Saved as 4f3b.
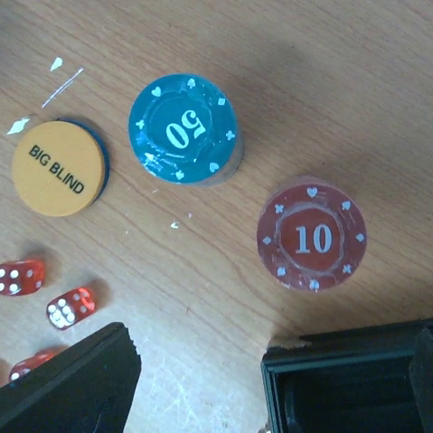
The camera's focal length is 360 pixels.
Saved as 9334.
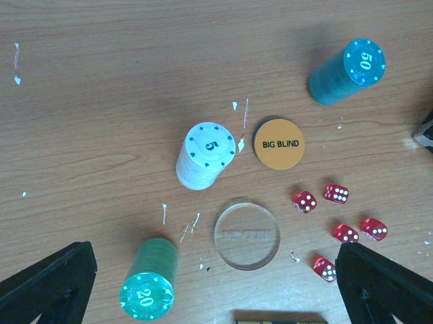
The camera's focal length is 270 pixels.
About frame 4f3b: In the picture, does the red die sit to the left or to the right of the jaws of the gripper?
Left

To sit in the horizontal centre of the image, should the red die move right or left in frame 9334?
Left

